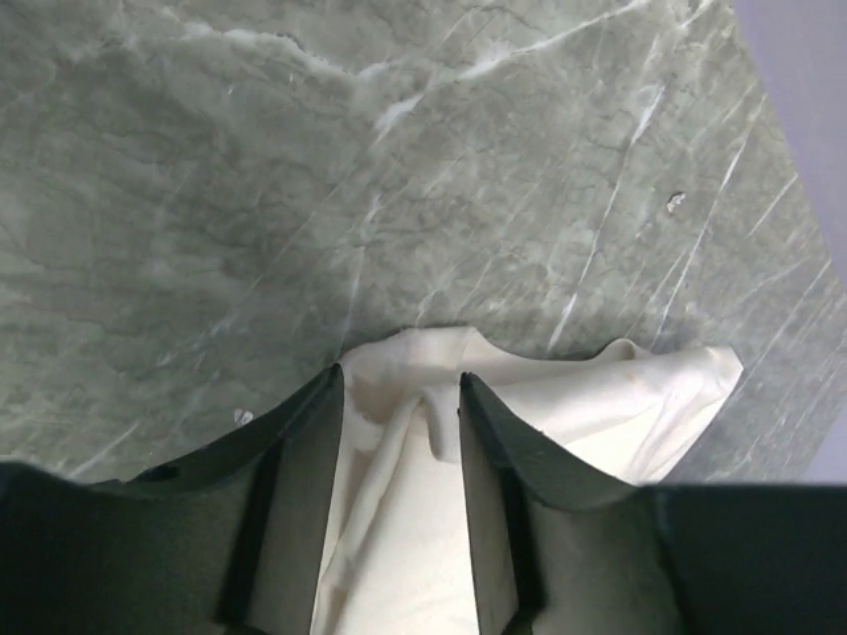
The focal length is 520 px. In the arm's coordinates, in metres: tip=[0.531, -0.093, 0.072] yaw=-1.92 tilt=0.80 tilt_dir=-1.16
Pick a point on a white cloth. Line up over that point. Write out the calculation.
White cloth: at (627, 409)
Going straight down, the gripper lands at: (319, 327)
Gap right in the image: about 0.133 m
Gap up in the image: about -0.057 m
Image right, in the arm's axes = (cos(yaw), sin(yaw)) = (cos(-1.92), sin(-1.92)) = (-0.342, -0.940)
Image up, in the arm's axes = (-sin(yaw), cos(yaw)) = (0.940, -0.342)
Move = gap right * image right + gap up * image up = 0.133 * (-0.342, -0.940) + (-0.057) * (0.940, -0.342) = (-0.099, -0.106) m
Target = tip + move = (0.531, -0.093) + (-0.099, -0.106) = (0.432, -0.199) m
Length of the move = sqrt((-0.099)^2 + (-0.106)^2) = 0.145 m
Lined up already (within 0.02 m)? 0.145 >= 0.02, so no
